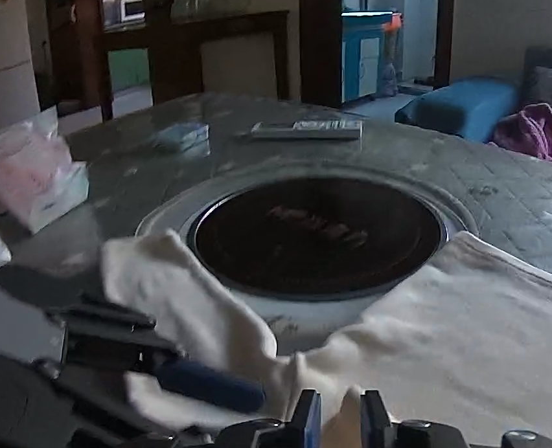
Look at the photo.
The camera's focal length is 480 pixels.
The actual distance between the surface at (516, 93) and the surface at (180, 70) is close to 6.6 ft.
Judging by eye, the surface at (516, 93) is 5.5 ft from the camera.
The surface at (524, 18) is farther from the camera than the surface at (300, 124) by 3.4 ft.
Judging by eye, the surface at (219, 38) is 8.3 ft from the camera.
From the viewpoint of this photo, the surface at (356, 28) is 10.2 ft away.
